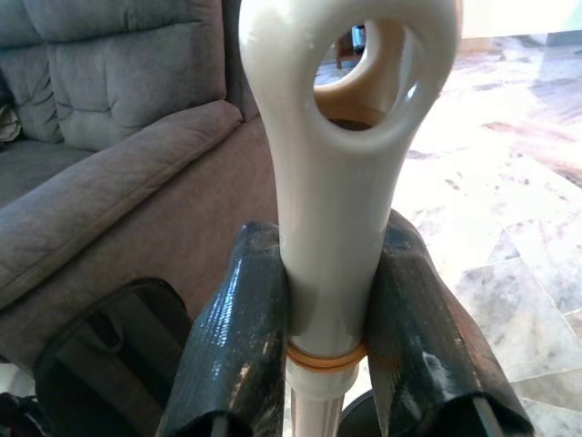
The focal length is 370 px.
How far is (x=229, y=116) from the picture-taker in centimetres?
90.9

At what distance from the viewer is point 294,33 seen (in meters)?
0.073

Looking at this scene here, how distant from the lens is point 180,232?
832 mm

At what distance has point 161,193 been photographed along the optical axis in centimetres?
78.6

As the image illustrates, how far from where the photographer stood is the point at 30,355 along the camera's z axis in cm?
60.9

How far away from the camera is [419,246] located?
83 millimetres

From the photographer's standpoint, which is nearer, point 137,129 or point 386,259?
point 386,259

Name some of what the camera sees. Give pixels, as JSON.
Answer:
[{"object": "broom handle", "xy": [333, 136]}]

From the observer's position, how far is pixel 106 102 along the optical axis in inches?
39.72

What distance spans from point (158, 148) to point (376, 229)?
0.797 m

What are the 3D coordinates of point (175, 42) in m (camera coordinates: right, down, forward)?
(-0.268, -0.395, 0.836)

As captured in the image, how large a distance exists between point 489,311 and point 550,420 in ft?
0.828

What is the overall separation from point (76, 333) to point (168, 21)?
0.674 meters

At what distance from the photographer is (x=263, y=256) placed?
0.073 metres

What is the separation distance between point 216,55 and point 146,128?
238 mm

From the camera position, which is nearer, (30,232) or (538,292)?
(30,232)

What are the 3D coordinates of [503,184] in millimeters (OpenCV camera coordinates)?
(729, -115, 1286)

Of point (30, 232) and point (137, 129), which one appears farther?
point (137, 129)
